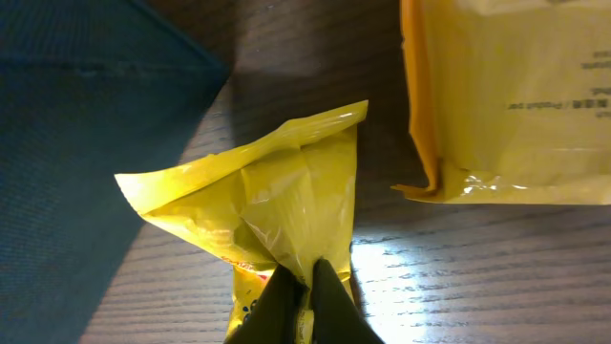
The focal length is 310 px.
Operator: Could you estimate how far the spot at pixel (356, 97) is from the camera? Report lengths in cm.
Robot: 9.4 centimetres
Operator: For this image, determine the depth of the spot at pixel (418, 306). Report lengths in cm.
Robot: 10.9 centimetres
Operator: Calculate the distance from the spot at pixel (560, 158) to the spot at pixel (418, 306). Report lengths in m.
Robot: 0.069 metres
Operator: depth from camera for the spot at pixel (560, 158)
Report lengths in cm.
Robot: 6.4 centimetres
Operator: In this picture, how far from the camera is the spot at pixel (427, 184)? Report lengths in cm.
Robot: 9.6 centimetres
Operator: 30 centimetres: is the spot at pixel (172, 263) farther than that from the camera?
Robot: No
